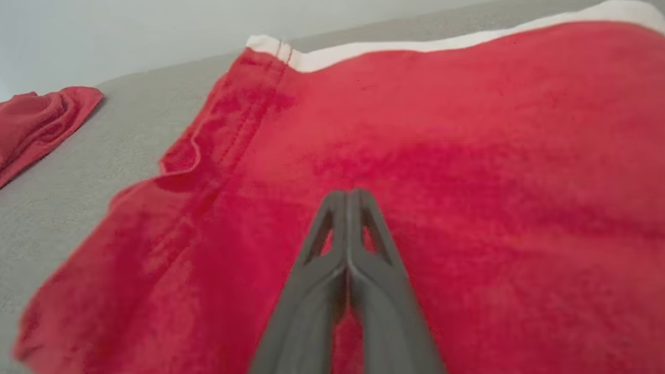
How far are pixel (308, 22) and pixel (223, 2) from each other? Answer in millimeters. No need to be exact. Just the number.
131

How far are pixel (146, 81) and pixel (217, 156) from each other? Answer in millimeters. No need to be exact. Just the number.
342

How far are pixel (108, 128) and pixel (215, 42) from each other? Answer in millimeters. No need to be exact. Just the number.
315

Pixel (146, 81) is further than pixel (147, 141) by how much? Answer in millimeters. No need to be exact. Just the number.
138

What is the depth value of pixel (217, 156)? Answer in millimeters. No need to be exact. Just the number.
175

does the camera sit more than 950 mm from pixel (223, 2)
no

